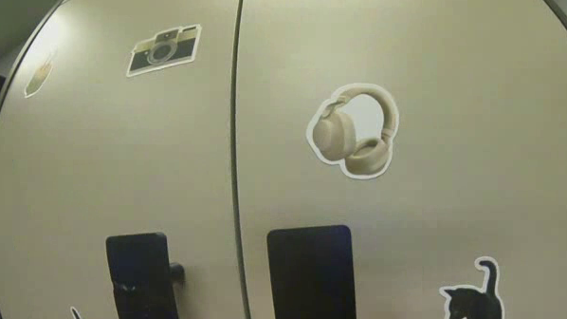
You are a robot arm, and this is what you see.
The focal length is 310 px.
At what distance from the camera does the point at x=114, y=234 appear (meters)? about 0.150 m
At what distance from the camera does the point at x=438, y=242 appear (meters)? about 0.127 m
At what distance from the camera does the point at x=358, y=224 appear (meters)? about 0.135 m
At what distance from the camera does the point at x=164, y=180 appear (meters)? about 0.154 m
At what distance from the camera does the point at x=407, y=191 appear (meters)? about 0.137 m
